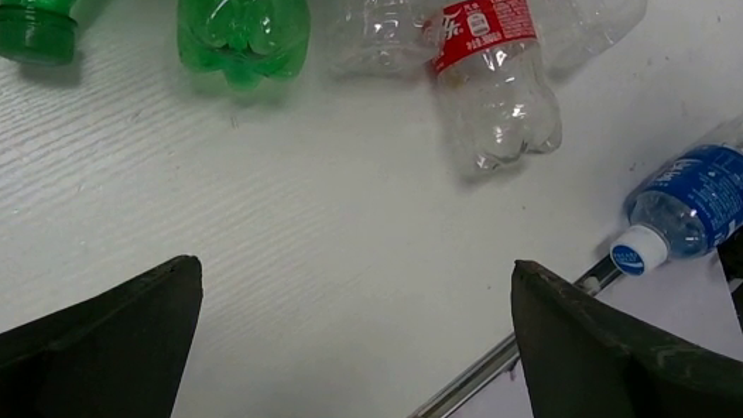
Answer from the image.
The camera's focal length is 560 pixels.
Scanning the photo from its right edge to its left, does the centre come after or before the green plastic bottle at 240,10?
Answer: before
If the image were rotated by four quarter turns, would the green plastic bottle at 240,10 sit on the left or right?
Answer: left
